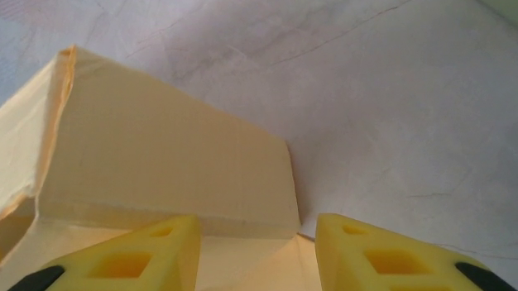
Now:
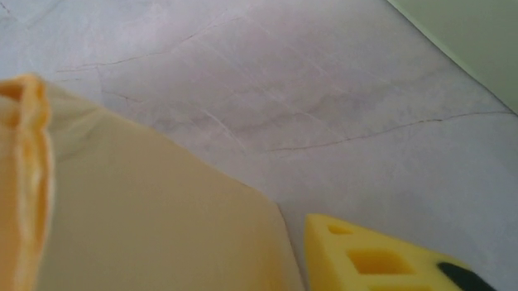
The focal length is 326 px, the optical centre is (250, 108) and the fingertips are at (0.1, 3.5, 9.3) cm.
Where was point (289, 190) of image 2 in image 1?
[288, 91]
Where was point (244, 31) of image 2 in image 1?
out of view
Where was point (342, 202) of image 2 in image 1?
[324, 91]
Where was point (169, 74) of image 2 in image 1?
[204, 25]
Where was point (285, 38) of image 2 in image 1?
out of view
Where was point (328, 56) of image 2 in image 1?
out of view
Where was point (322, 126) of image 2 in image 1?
[307, 36]
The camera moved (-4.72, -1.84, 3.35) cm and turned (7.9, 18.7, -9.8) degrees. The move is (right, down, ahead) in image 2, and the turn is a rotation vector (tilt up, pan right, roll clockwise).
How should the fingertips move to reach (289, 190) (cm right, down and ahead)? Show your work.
Same point in image 1: (288, 91)
Lens distortion: small
Corrected for the turn = (288, 91) rotated by (-7.9, -18.7, 9.8) degrees = (179, 134)
Parallax in x = 179 - 289 = -110 px
Pixels from centre = 179 - 250 = -71 px
Depth = (focal length × move right - pixels from centre × move ahead) / parallax = (326 × (-4.72) - (-71) × 3.35) / (-110) = (-1538.72 - (-237.85)) / (-110) = -1300.87 / (-110) = 11.8 cm
Right of the camera = (x - centre x) × depth / focal length = (289 - 250) × 11.8 / 326 = 1.4 cm
Down from the camera = (y - centre y) × depth / focal length = (190 - 108) × 11.8 / 326 = 3.0 cm
From the fingertips = (right, down, depth) - fingertips = (1.4, 3.0, 11.8) - (0.1, 3.5, 9.3) = (1.3, -0.5, 2.5) cm
Between the fingers? no
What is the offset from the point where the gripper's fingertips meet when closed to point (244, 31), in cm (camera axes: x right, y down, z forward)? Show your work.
Same point in image 1: out of view, so can't triangulate
Depth by eye ≈ 14.9 cm
Right of the camera = (x - centre x) × depth / focal length = (244 - 250) × 14.9 / 326 = -0.3 cm
Down from the camera = (y - centre y) × depth / focal length = (31 - 108) × 14.9 / 326 = -3.5 cm
From the fingertips = (right, down, depth) - fingertips = (-0.3, -3.5, 14.9) - (0.1, 3.5, 9.3) = (-0.4, -7.0, 5.6) cm
Between the fingers? no
